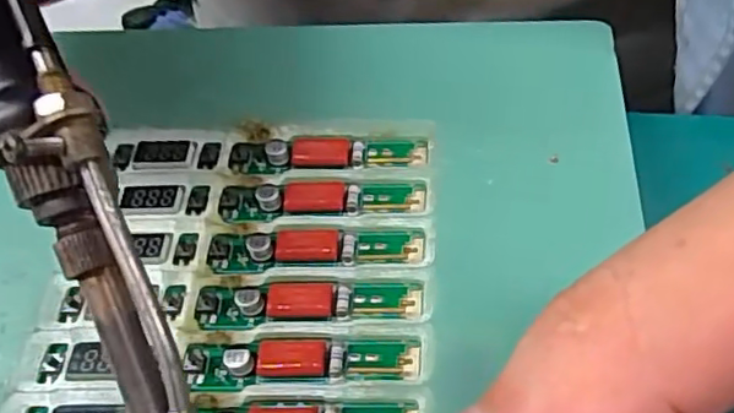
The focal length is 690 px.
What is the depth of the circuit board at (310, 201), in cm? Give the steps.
Edges: (217, 204), (426, 193)
Physical size ≈ 5.9 cm
Apparent size = √((426 − 217)² + (204 − 193)²) = 209 px
Distance from the camera = focal length × physical size ÷ apparent size = 690 × 5.9 ÷ 209 = 19.5 cm
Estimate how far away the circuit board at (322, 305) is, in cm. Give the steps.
Edges: (195, 308), (424, 296)
Physical size ≈ 5.8 cm
Apparent size = √((424 − 195)² + (308 − 296)²) = 229 px
Distance from the camera = focal length × physical size ÷ apparent size = 690 × 5.8 ÷ 229 = 17.5 cm
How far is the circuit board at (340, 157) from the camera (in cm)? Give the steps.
Edges: (229, 157), (428, 148)
Physical size ≈ 5.8 cm
Apparent size = √((428 − 229)² + (157 − 148)²) = 199 px
Distance from the camera = focal length × physical size ÷ apparent size = 690 × 5.8 ÷ 199 = 20.1 cm
